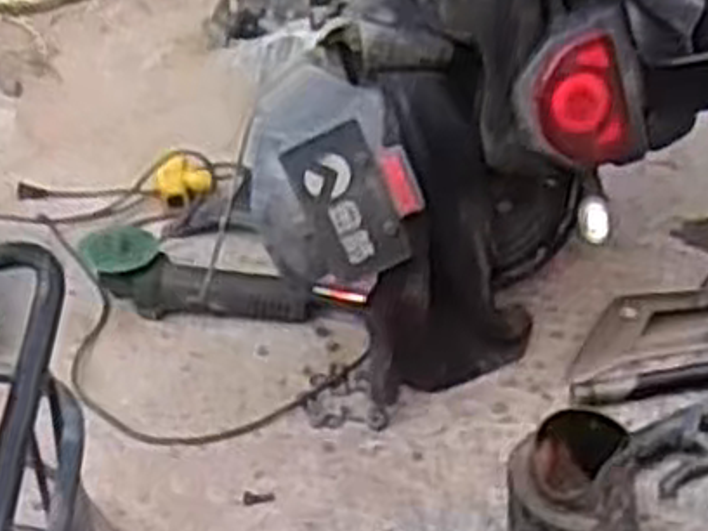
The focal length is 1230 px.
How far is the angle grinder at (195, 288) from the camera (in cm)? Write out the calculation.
Edge pixels: (79, 241), (305, 321)
Real span ≈ 30.3 cm
Apparent span = √((305 − 79)² + (321 − 241)²) = 240 px
Distance from the camera = focal length × real span ÷ apparent span = 1230 × 30.3 ÷ 240 = 155.3 cm
